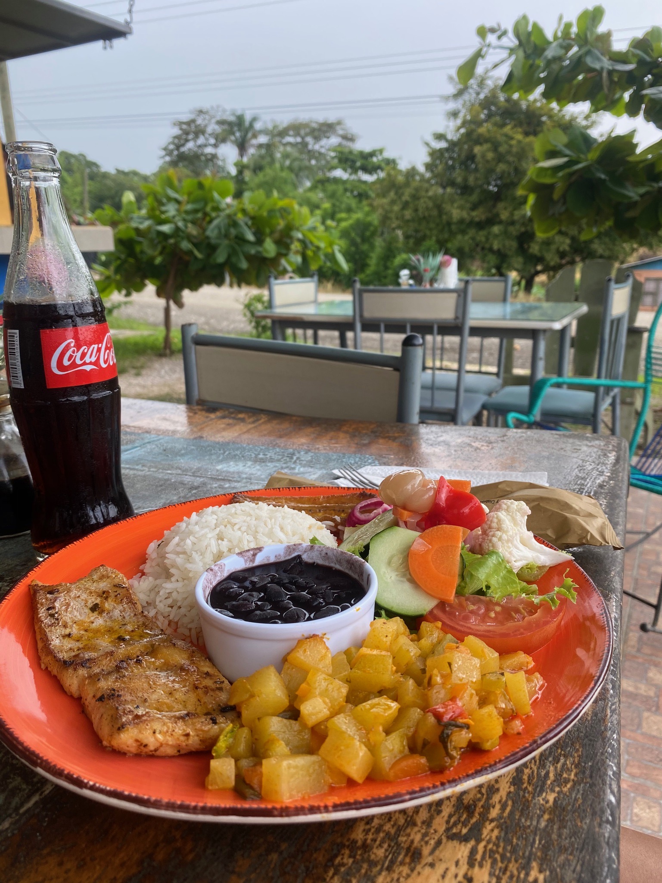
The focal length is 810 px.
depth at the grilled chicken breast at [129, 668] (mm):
342
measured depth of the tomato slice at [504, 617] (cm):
39.5
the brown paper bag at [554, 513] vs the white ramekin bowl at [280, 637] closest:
white ramekin bowl
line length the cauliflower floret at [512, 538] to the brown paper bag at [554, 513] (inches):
2.3
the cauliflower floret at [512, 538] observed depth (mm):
426
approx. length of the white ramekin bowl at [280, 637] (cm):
8.1
